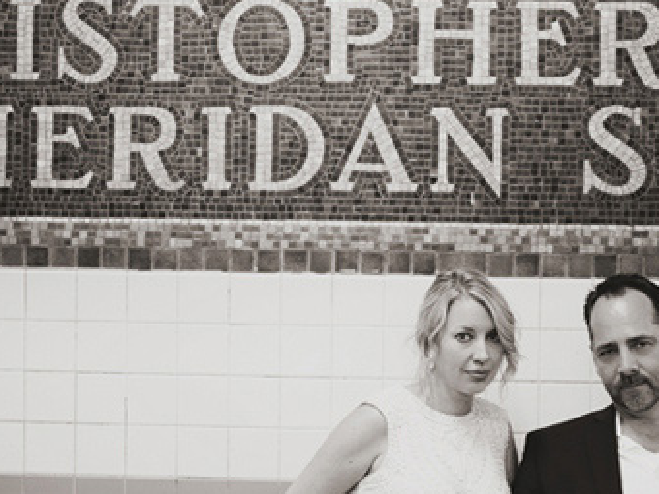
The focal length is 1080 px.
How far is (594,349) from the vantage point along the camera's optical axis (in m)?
3.14

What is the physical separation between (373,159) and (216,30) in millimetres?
696

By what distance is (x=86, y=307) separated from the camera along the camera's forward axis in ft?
12.2

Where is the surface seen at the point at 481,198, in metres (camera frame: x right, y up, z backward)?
(0.52, 0.16, -3.67)

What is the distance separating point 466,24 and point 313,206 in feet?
2.65

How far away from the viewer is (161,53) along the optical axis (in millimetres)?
3711

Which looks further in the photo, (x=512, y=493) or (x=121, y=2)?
(x=121, y=2)

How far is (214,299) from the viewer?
12.1 feet

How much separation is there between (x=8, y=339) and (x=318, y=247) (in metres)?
1.12

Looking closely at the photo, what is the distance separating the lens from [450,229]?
3.67 m

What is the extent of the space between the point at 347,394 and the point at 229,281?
0.56 metres

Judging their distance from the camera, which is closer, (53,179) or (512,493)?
(512,493)

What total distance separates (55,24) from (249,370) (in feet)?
4.47

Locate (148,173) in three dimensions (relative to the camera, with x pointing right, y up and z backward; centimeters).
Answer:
(-62, 25, -371)

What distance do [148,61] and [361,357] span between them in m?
1.25

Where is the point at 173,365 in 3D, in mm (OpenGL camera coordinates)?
(-536, -407, -3700)

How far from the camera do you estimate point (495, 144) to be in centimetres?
367

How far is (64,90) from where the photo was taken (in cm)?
373

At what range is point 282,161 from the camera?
3.69m

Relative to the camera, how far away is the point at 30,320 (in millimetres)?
3727
